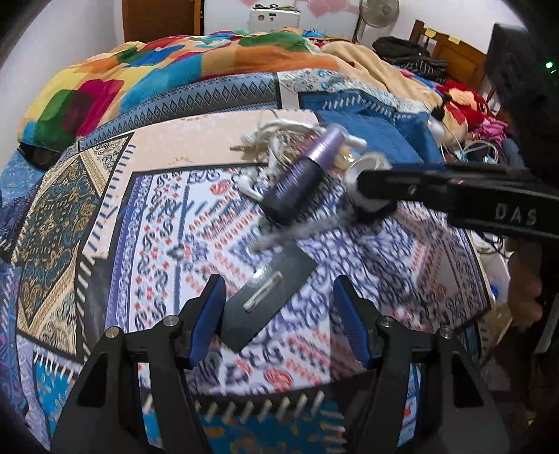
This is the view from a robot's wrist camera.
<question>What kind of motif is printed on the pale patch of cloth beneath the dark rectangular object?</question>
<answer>Floral</answer>
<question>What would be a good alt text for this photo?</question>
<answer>A black gripper reaches over a patchwork cloth with a dark rectangular object and a small pile of items on it.</answer>
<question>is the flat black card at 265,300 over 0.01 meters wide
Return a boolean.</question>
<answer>true</answer>
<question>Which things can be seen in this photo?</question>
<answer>A patchwork cloth, a dark flat rectangle, a purple and black cylinder, a bundled white cable, a colourful blanket and black gripper parts are in view.</answer>
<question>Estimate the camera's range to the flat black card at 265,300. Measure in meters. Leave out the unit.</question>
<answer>0.119</answer>
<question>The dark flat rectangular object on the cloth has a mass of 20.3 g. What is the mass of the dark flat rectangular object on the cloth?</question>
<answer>20.3 g</answer>
